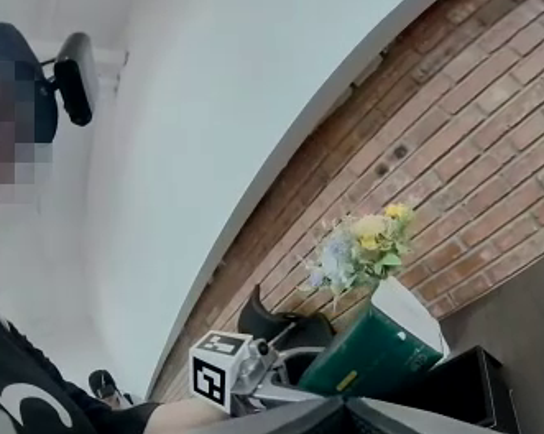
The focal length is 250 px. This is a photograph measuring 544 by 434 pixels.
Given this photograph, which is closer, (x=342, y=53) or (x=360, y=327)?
(x=360, y=327)

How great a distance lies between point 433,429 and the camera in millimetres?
50

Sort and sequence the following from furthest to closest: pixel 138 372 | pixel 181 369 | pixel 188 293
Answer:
pixel 138 372 → pixel 181 369 → pixel 188 293

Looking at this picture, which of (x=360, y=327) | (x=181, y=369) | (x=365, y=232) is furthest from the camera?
(x=181, y=369)

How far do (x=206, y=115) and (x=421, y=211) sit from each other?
78.8cm

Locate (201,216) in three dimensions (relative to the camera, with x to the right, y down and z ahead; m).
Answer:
(-0.274, -0.008, 1.005)

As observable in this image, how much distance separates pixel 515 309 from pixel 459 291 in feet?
0.70

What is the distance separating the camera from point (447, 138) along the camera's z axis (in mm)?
522

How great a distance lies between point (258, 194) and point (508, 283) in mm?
789

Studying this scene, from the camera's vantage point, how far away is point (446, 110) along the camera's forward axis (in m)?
0.52

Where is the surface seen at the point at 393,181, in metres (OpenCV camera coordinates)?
(0.318, -0.108, 0.624)

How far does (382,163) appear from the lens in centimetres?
64.4

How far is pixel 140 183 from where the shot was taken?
1.37 meters

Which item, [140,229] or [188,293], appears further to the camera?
[140,229]

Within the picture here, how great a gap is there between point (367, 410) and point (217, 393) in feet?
0.78

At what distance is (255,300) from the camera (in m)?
0.73

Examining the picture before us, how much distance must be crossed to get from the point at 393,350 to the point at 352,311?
623 millimetres

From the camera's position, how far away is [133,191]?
1458 mm

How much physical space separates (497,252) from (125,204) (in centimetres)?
185.2

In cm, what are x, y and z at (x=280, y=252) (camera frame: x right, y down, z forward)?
(2.8, 12.9, 92.8)

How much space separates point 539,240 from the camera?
1.208 ft

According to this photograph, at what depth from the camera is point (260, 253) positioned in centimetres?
99.9

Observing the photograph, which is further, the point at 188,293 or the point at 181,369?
the point at 181,369
